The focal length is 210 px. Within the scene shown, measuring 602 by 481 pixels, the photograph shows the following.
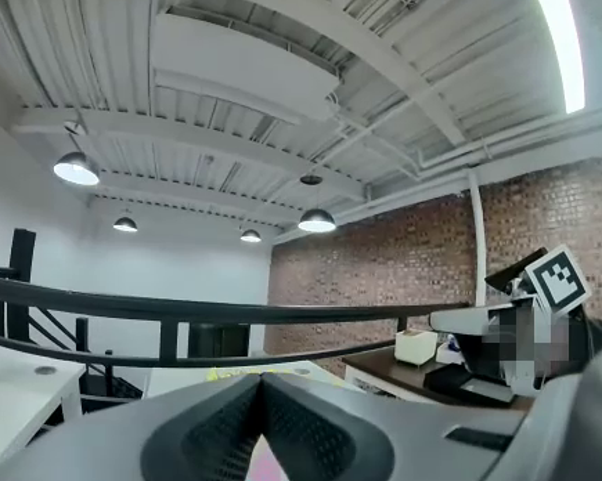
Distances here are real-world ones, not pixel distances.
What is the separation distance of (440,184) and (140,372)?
7.10 metres

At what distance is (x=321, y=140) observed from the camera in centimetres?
284.0

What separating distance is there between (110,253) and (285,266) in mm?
4605

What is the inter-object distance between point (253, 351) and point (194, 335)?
1.91 meters

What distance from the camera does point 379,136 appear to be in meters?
2.40

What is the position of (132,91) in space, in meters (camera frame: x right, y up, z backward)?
(-1.730, 1.731, -1.615)

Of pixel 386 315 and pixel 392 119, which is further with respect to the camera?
pixel 392 119

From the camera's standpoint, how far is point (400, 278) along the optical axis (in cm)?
311.0

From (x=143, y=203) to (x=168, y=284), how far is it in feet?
7.25

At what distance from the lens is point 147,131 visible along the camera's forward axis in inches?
77.47

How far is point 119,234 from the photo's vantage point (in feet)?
12.94

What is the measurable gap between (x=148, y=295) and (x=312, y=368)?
16.815 feet

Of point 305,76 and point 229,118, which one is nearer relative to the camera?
point 305,76

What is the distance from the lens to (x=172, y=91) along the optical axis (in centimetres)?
178.3

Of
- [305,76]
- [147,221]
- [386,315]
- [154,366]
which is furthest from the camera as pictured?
[147,221]

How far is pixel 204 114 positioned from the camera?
220.6 cm

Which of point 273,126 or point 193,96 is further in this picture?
point 273,126

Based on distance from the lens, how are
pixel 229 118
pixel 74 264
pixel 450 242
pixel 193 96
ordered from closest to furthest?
pixel 193 96 → pixel 229 118 → pixel 450 242 → pixel 74 264

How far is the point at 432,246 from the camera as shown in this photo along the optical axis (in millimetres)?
2848

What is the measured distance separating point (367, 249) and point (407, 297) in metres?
1.13

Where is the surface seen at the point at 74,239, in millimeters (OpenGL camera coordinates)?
(-4833, 199, -2944)

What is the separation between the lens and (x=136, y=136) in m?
1.91

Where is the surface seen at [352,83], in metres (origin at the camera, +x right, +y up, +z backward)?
(0.577, 1.628, -1.972)
